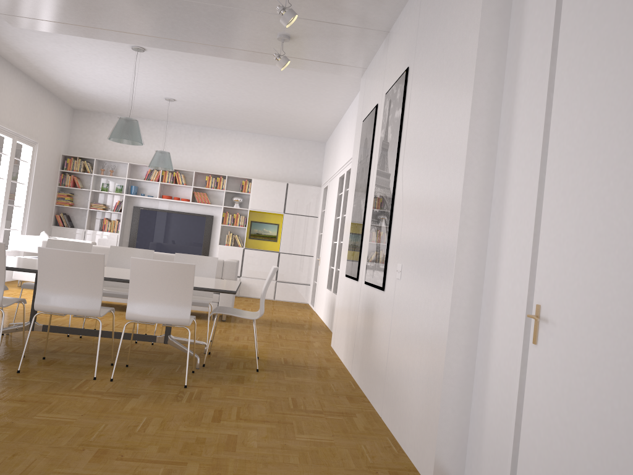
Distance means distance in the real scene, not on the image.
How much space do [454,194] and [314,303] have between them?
764cm

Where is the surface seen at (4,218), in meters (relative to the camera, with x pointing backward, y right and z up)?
(-9.01, -5.13, 0.13)

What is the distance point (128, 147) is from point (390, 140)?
27.7ft

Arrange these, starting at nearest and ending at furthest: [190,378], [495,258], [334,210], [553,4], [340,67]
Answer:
[553,4]
[495,258]
[190,378]
[340,67]
[334,210]

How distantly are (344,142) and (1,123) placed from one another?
5382 mm

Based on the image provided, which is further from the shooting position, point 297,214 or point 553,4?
point 297,214

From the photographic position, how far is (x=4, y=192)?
29.3 feet

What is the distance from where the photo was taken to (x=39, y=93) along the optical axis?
9744mm

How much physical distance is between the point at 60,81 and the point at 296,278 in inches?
225

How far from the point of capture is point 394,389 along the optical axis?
365cm

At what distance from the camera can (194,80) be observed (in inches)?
330

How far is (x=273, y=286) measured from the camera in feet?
37.5

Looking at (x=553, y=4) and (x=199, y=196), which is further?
(x=199, y=196)

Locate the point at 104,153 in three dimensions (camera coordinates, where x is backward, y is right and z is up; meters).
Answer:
(-11.56, -4.46, 1.54)

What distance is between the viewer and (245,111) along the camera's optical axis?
10.0 m

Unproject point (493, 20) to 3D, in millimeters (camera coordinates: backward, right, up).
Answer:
(-2876, 929, 1077)

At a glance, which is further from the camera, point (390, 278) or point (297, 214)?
point (297, 214)

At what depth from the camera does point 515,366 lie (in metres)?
2.39

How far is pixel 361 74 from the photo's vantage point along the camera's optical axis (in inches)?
263

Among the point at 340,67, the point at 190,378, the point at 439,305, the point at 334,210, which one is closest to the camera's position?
the point at 439,305

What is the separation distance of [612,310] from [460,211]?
45.1 inches

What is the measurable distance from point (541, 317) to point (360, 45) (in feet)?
14.0

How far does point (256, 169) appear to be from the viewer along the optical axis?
11.9 m
